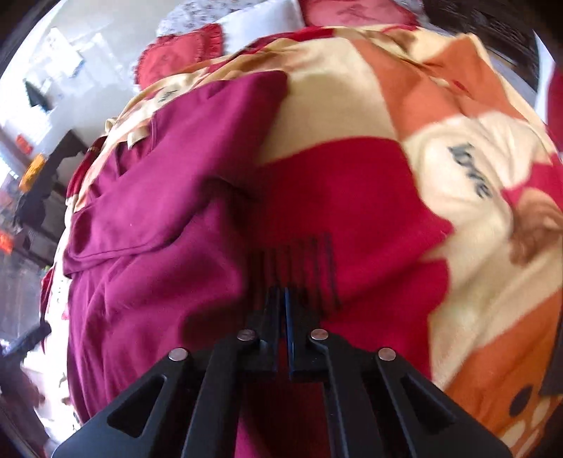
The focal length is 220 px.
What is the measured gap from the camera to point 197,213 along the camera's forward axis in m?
0.130

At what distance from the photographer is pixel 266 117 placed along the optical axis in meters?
0.153

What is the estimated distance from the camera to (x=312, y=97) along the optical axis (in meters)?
0.165

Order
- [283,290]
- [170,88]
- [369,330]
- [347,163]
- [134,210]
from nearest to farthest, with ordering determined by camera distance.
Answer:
[369,330] < [283,290] < [347,163] < [134,210] < [170,88]

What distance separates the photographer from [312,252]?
13.2cm

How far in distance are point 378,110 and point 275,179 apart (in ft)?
0.395

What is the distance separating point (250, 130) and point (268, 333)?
0.129 meters

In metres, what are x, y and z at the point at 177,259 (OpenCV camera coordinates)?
(-0.070, 0.016, 0.132)

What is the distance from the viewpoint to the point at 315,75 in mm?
175

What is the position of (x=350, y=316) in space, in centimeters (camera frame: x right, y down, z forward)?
(3.7, 4.3, 10.8)

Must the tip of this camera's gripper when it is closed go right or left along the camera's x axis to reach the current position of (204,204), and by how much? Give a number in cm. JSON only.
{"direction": "left", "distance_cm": 4.9}

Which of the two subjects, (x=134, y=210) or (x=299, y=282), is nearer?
(x=299, y=282)

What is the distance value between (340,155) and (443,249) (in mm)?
97

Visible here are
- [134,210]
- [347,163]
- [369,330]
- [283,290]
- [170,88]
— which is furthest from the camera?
[170,88]

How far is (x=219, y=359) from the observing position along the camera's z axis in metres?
0.061

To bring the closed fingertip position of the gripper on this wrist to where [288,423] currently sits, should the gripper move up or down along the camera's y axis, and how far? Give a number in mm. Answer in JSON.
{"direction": "down", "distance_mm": 62}

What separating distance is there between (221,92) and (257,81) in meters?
0.038

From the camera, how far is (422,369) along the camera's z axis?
0.278 feet

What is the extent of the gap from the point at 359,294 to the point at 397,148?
124mm

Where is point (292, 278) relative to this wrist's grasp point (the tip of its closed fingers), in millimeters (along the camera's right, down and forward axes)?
(5, -11, 0)

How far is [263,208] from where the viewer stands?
0.156 metres

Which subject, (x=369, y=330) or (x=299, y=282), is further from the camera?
(x=299, y=282)

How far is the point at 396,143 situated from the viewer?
0.153m

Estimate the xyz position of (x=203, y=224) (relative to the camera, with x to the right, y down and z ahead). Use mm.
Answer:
(-48, -7, 126)

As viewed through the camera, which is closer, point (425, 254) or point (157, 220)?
point (425, 254)

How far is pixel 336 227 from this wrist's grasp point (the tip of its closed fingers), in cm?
5.4

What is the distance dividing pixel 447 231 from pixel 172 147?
0.242m
